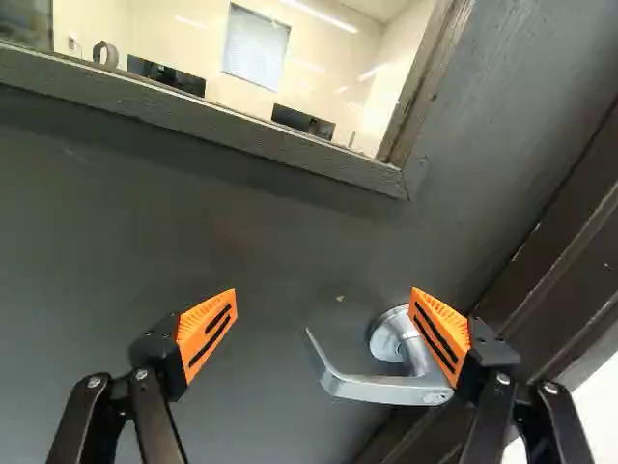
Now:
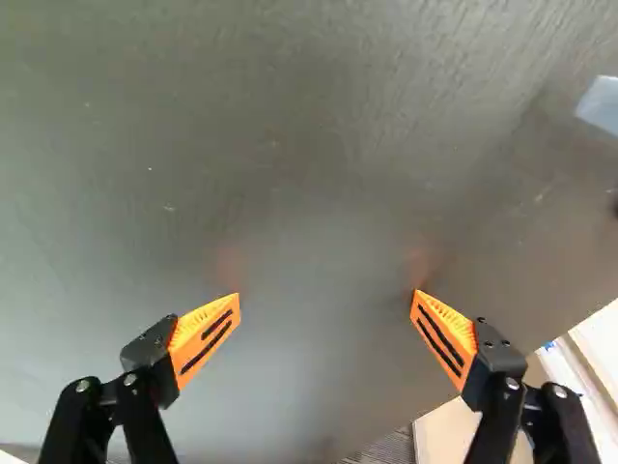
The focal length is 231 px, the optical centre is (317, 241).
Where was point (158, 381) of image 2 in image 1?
on the gripper
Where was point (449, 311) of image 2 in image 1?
moved
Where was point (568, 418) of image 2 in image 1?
on the gripper
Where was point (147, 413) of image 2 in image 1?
on the gripper
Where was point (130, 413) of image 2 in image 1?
on the gripper
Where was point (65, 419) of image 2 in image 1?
on the gripper
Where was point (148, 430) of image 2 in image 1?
on the gripper
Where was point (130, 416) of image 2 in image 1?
on the gripper
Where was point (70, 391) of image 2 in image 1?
on the gripper
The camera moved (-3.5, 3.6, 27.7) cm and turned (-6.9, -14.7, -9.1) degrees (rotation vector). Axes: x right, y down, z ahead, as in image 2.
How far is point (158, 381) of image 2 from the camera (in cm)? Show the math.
In image 1: it moves with the camera, so can't triangulate
Depth ≈ 10.5 cm
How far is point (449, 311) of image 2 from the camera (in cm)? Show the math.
In image 1: it moved, so can't triangulate
Depth ≈ 14.7 cm
